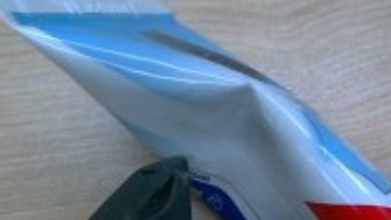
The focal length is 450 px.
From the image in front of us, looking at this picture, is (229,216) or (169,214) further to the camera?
(229,216)

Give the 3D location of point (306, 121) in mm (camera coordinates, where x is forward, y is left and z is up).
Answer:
(85, -21, -2)

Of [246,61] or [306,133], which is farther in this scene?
[246,61]

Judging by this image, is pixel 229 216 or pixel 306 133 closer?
pixel 306 133

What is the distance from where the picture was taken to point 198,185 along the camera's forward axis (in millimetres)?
109

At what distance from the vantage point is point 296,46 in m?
0.136

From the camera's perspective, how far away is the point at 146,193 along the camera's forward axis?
0.265 feet

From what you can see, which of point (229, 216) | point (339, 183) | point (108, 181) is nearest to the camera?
point (339, 183)

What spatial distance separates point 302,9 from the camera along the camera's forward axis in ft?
0.459

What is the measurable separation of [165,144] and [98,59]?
0.019m

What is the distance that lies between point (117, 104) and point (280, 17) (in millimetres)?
67

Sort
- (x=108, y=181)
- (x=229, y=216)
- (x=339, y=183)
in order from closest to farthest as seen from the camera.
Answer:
(x=339, y=183) → (x=229, y=216) → (x=108, y=181)

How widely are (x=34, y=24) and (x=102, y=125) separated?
0.050 metres

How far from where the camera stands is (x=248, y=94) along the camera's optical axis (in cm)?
8.7

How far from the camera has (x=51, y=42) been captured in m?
0.088

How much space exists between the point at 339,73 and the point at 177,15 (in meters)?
0.052

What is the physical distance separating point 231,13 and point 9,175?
7.8 cm

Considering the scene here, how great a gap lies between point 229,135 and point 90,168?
0.172 feet

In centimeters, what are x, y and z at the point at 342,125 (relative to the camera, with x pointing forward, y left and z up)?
(12.6, -4.3, -0.4)

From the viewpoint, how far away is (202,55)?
93mm

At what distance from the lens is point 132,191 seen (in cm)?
8.2

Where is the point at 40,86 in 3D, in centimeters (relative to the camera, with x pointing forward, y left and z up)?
(14.2, 4.3, 0.6)

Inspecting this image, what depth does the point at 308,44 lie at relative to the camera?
136 mm
